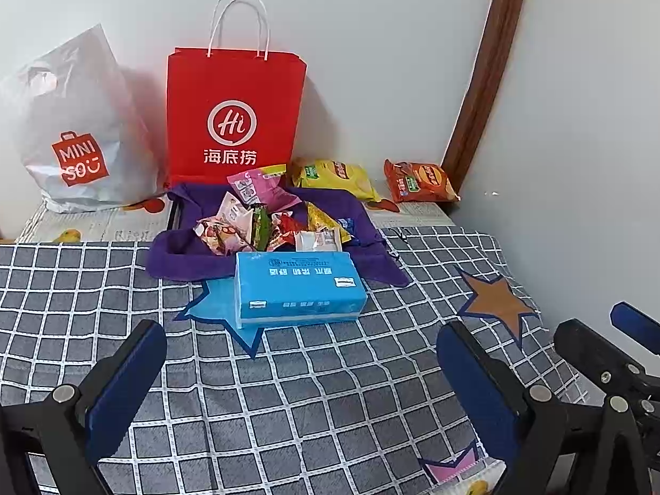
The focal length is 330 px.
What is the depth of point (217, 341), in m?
0.365
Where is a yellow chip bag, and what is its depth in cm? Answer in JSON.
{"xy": [323, 173], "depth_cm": 67.3}
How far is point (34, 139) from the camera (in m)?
0.400
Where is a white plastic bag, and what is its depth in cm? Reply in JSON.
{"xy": [83, 141], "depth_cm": 43.4}
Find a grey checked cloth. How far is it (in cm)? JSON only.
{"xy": [308, 443], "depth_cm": 27.9}
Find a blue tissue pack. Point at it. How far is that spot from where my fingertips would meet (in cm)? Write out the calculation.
Where the fingertips would meet: at (300, 315), depth ≈ 13.1 cm
Blue tissue pack: at (281, 288), depth ≈ 37.9 cm
Ahead = object depth − fingertip depth = 37.9 − 13.1 = 24.8 cm
Right of the fingertips ≈ -2.2 cm
Down from the fingertips ≈ 3.4 cm
Straight-line distance = √(ahead² + right² + down²) = √(24.8² + (-2.2)² + 3.4²) = 25.1 cm
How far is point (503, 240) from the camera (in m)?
0.673
